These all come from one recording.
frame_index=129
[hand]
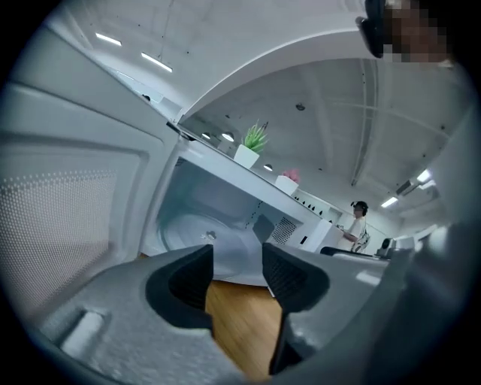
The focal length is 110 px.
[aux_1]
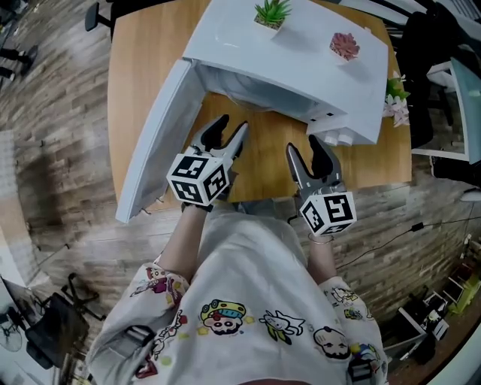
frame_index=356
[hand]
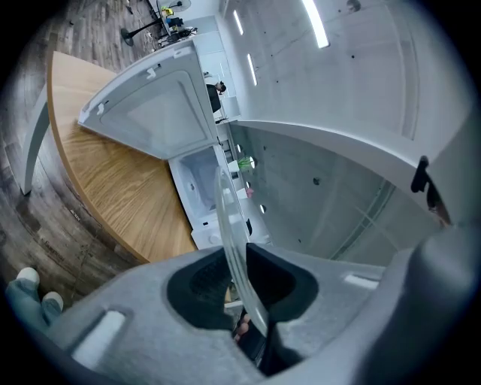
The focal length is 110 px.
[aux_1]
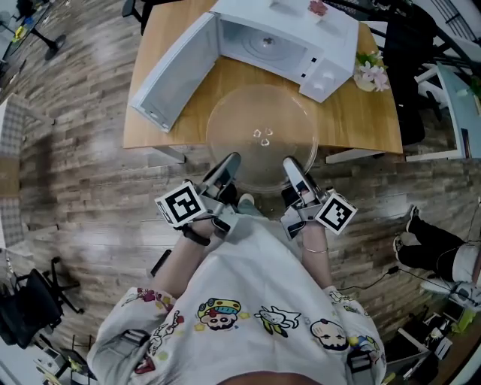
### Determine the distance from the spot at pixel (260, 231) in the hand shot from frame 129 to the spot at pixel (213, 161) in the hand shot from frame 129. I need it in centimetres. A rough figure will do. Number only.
28

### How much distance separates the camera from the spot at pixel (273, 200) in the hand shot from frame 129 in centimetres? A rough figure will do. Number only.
19

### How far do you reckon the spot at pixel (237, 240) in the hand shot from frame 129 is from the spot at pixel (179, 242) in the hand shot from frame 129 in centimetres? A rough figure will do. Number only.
20

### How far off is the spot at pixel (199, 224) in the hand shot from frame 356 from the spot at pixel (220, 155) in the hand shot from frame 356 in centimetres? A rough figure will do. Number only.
30

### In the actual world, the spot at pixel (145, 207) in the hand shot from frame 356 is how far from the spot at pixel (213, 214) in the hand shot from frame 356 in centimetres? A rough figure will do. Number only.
26

